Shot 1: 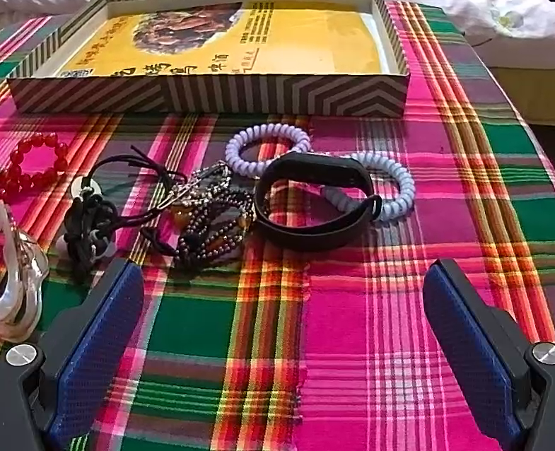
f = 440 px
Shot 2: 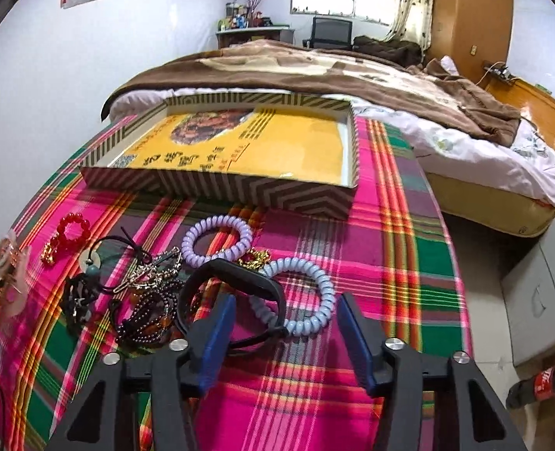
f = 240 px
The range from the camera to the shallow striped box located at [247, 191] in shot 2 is 19 cm.
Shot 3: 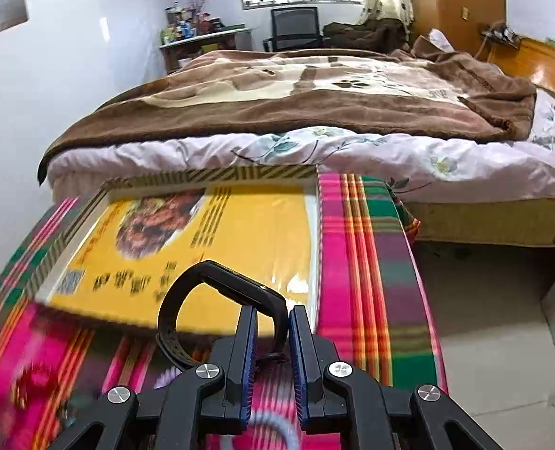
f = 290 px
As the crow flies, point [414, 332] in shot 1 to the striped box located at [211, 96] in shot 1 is 21 cm.
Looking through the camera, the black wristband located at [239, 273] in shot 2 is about 13 cm away.
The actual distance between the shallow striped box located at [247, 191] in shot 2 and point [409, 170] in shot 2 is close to 19 cm.
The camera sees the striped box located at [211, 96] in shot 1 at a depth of 30 cm.
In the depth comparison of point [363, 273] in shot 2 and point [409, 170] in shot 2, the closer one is point [363, 273] in shot 2.
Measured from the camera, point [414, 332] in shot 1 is 19 cm away.
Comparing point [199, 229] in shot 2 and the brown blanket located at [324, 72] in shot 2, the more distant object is the brown blanket located at [324, 72] in shot 2.
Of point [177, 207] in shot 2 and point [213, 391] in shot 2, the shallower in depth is point [213, 391] in shot 2.
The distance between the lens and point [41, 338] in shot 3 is 22 cm.
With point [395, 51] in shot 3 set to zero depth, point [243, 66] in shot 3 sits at -37 cm.
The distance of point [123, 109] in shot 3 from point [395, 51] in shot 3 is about 173 cm.
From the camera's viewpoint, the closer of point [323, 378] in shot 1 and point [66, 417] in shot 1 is point [66, 417] in shot 1.
